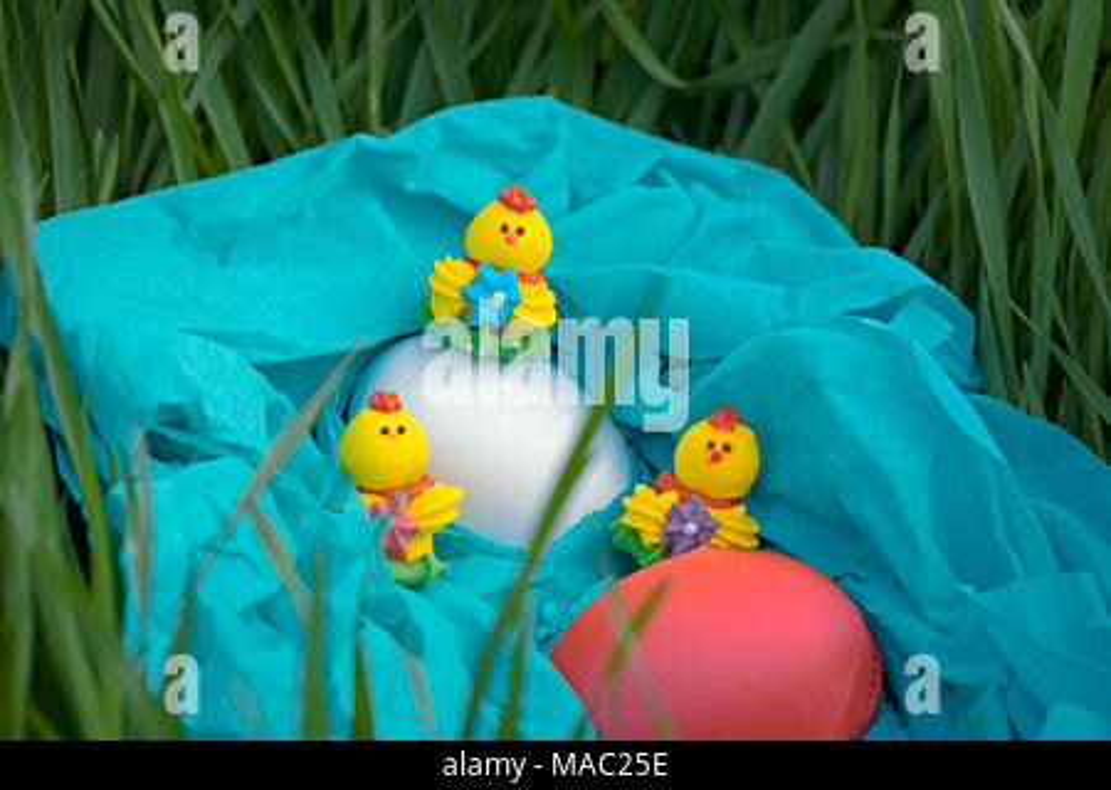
Give me the longest visible dimension of the yellow toy chick @ <398, 485>.
[A] 6.6 centimetres
[B] 3.5 centimetres
[B]
Tell which is farther away: the white egg @ <499, 435> or the blade of grass in foreground @ <262, 482>.
[A] the blade of grass in foreground
[B] the white egg
[B]
Along whichever side is longest, how long is the orange egg @ <727, 652>?
[A] 3.5 centimetres
[B] 5.5 centimetres
[C] 8.6 centimetres
[D] 13.5 centimetres
[B]
Can you tell how far the yellow toy chick @ <398, 485> is from the camera?
[A] 9.1 centimetres
[B] 24.1 centimetres
[C] 39.1 centimetres
[D] 14.8 centimetres
[C]
